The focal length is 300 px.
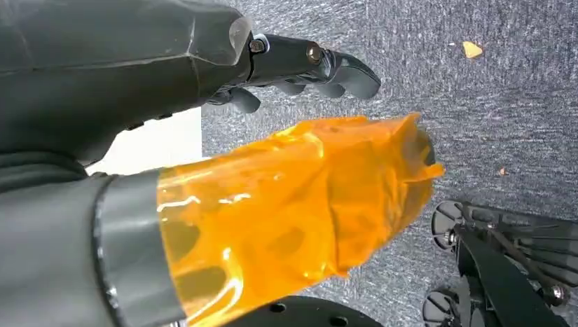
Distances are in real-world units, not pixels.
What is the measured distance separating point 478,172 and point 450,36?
23.1 centimetres

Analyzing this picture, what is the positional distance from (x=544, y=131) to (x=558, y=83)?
0.214 feet

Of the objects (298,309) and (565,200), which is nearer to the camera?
(298,309)

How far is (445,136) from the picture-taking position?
0.507 metres

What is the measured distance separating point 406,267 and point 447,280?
7.7 centimetres

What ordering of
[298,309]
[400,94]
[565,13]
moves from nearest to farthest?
[298,309] < [565,13] < [400,94]

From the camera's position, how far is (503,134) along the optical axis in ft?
1.461

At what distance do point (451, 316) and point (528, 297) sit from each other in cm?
30.7

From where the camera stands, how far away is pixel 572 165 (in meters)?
0.391

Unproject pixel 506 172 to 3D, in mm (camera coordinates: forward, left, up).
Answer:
(447, -332, -14)

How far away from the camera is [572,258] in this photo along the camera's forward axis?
0.388 m

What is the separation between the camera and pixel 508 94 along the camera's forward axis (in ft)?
1.434

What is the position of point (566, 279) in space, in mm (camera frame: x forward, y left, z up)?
(394, -378, -159)

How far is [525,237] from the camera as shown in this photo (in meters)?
0.421

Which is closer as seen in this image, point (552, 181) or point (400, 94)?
point (552, 181)

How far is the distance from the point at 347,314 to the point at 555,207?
0.433 metres

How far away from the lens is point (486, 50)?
454mm

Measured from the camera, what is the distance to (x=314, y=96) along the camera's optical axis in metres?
0.718

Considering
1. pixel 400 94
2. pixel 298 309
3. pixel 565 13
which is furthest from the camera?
pixel 400 94

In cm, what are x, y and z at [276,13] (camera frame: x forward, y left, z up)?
(79.4, 3.3, 39.6)

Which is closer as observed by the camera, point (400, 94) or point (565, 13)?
point (565, 13)

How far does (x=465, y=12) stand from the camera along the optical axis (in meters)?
0.471

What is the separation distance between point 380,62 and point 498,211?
33.5 cm
